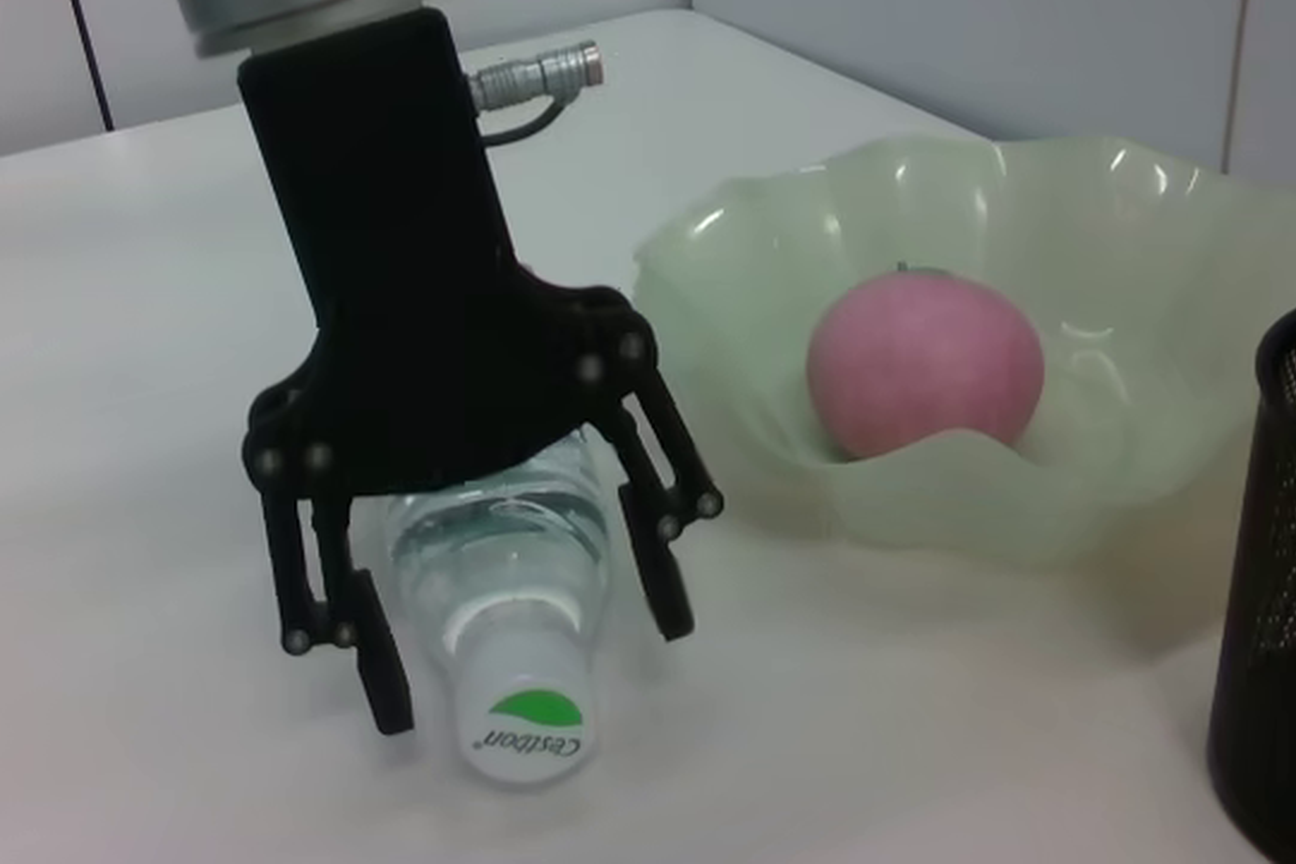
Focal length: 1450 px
toward the white cap at 523,678, the camera-relative depth direction for the pale green fruit plate at 1151,266: closer
For the bottle to get to the pale green fruit plate at 1151,266, it must be dragged across the image to the right.
The translation of the bottle at 501,558 that puts it where the white cap at 523,678 is, in camera coordinates, is 0.6 centimeters to the right, 2.0 centimeters down and 3.2 centimeters back.
In image terms, the vertical direction the bottle must move to reach the pale green fruit plate at 1151,266 is up.
